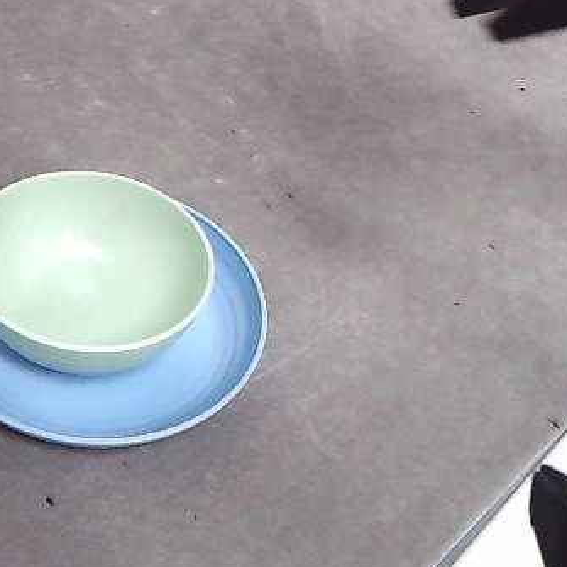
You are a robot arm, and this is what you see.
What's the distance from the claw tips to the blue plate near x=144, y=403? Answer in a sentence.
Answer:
The blue plate near x=144, y=403 sits 12.5 inches from the gripper's fingertips.
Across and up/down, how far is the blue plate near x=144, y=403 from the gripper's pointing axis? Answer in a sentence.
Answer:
Aligning the claw with the blue plate near x=144, y=403 in the gripper frame takes 2.4 inches left and 5.2 inches down.
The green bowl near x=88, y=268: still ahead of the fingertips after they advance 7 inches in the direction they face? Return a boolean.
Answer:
true
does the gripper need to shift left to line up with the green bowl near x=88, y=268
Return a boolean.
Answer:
true
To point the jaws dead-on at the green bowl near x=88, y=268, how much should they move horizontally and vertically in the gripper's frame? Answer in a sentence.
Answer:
To line the gripper up with the green bowl near x=88, y=268 in its own frame, it should move 4.1 inches left and 3.0 inches down.
